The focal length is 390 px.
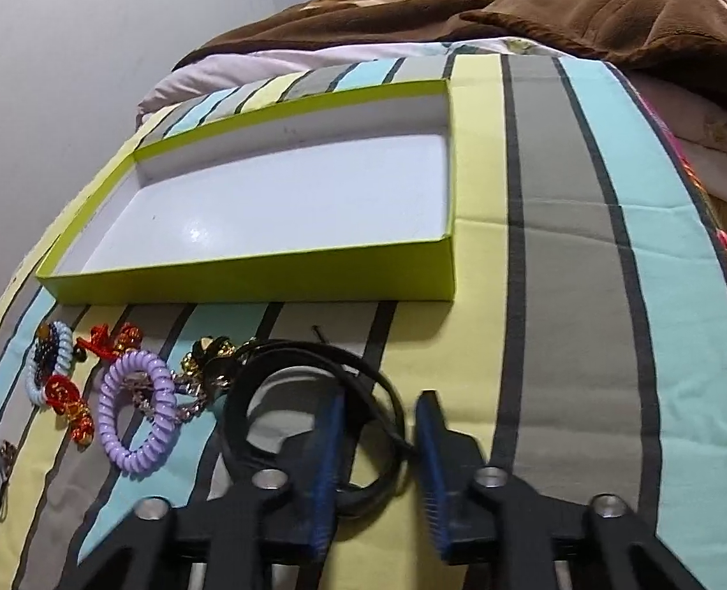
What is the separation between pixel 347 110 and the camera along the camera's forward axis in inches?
9.58

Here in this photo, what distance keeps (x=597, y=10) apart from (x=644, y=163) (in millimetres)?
445

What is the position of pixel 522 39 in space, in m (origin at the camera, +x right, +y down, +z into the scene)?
(0.216, -0.357, 0.426)

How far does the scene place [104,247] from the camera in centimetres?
25.8

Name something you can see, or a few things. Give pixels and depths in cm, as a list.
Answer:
- black strap [314, 387]: 14.3 cm

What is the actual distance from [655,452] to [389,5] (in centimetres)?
79.6

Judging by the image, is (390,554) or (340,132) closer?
(390,554)

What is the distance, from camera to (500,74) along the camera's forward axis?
0.284 meters

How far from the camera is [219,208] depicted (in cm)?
23.6

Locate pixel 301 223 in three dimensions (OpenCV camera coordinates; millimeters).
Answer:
(-33, -38, 204)

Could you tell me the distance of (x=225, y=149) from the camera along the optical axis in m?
0.280

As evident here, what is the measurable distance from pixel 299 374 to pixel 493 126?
19.6 cm

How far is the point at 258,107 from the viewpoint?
342 millimetres

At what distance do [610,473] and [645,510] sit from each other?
18 mm

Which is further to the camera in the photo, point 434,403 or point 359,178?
point 359,178

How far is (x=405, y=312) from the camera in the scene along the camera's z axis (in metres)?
0.155

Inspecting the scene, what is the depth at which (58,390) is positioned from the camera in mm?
160

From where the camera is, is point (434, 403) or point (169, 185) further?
point (169, 185)
